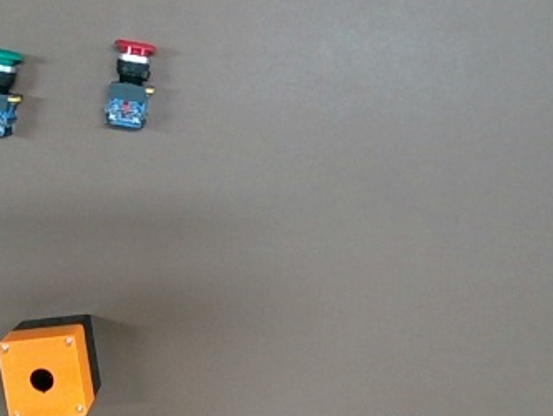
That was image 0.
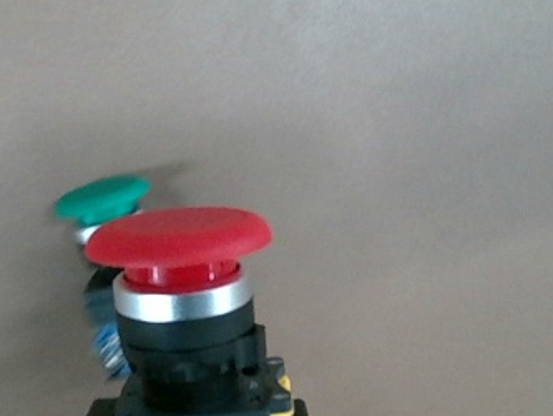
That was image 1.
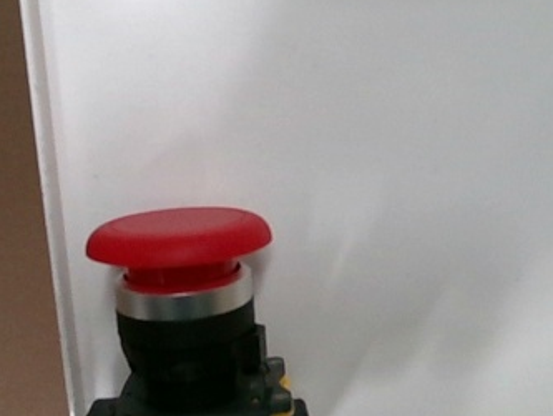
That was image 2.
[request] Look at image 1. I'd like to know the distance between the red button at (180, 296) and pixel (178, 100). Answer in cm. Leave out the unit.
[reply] 15.9
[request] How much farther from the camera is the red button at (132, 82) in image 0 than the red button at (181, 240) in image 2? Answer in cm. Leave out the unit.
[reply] 43.3
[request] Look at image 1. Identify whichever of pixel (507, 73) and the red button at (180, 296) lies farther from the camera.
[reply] pixel (507, 73)
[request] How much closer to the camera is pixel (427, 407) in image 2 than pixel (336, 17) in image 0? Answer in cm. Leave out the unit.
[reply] 35.3
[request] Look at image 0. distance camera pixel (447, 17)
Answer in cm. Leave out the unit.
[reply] 60.3
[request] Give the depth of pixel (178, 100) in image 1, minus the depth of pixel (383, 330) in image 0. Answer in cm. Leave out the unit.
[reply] -37.5
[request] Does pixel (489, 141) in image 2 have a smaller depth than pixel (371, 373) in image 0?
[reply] yes
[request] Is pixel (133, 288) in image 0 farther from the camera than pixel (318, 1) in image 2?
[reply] yes
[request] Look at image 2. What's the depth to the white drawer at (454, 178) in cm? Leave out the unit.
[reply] 22.6
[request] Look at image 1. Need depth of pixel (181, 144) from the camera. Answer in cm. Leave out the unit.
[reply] 27.4
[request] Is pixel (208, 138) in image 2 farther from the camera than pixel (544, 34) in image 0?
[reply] no
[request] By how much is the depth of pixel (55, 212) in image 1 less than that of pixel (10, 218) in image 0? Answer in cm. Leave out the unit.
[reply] 33.4
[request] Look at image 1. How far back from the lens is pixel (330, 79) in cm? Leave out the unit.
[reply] 27.4
